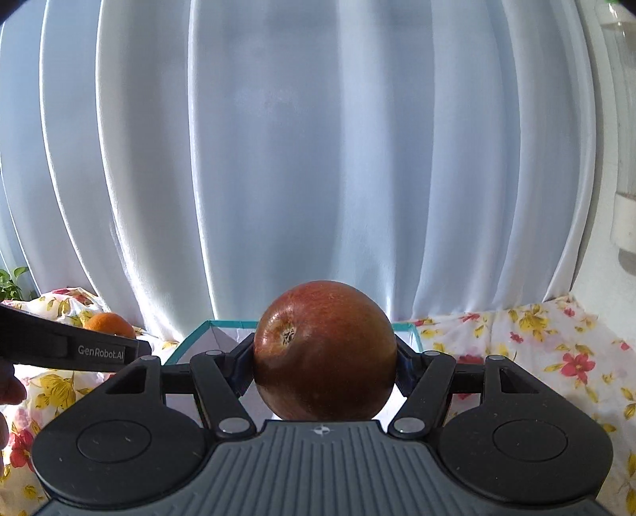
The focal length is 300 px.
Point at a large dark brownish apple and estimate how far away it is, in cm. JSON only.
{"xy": [325, 350], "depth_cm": 9.4}
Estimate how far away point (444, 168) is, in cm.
39.1
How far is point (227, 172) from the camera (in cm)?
38.2
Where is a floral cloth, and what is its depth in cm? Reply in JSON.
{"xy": [559, 343], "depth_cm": 38.4}
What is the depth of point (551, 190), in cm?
39.6
